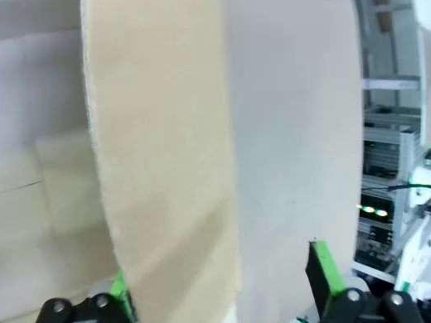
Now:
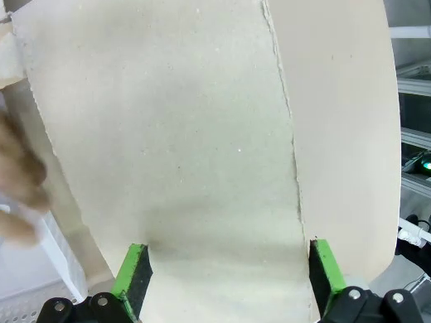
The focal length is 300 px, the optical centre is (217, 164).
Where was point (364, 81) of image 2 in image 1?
[343, 110]
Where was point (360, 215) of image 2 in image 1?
[334, 218]
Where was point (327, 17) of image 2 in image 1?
[327, 59]
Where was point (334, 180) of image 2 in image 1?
[321, 184]
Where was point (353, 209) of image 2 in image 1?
[330, 211]
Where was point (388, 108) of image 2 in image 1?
[356, 133]
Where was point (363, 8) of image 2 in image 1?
[347, 56]
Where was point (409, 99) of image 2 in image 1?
hidden
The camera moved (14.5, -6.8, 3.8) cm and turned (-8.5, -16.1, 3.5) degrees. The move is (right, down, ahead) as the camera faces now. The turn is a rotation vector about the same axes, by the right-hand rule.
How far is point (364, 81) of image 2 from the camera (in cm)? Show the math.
Same point in image 1: (343, 110)
Lens distortion: too large to triangulate
Depth ≈ 34.9 cm
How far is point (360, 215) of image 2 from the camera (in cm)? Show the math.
Same point in image 1: (334, 218)
Lens distortion: too large to triangulate
Depth ≈ 41.5 cm
